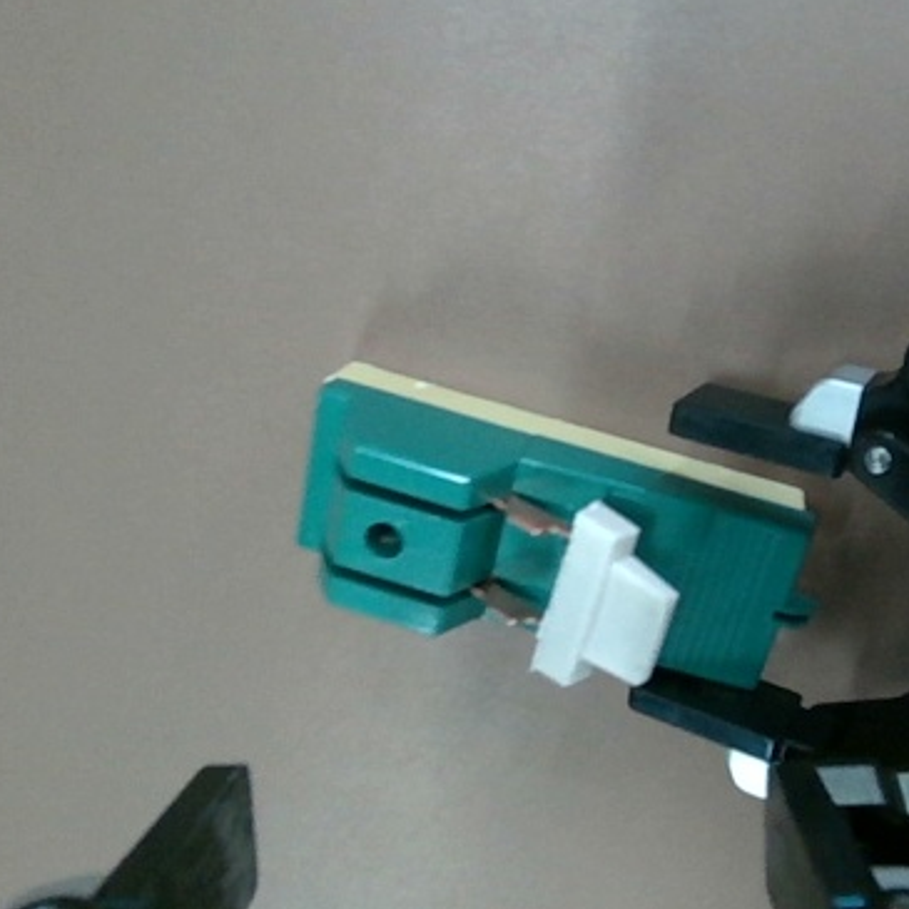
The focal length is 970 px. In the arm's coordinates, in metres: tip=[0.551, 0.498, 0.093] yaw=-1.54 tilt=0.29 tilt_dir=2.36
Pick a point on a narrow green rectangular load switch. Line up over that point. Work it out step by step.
Narrow green rectangular load switch: pixel (456, 509)
Going straight down, the gripper lands at: (559, 678)
Gap right in the picture ~ -0.023 m
Gap up in the picture ~ 0.034 m
Picture right, in the arm's axes = (cos(yaw), sin(yaw)) = (cos(-1.54), sin(-1.54)) = (0.031, -1.000)
Picture up, in the arm's axes = (-sin(yaw), cos(yaw)) = (1.000, 0.031)
Move = gap right * picture right + gap up * picture up = -0.023 * (0.031, -1.000) + 0.034 * (1.000, 0.031) = (0.033, 0.024) m
Goal = tip + move = (0.551, 0.498) + (0.033, 0.024) = (0.584, 0.522) m
Distance to move = sqrt(0.033**2 + 0.024**2) = 0.041 m
Already lined up (within 0.02 m)? 0.041 >= 0.02, so no
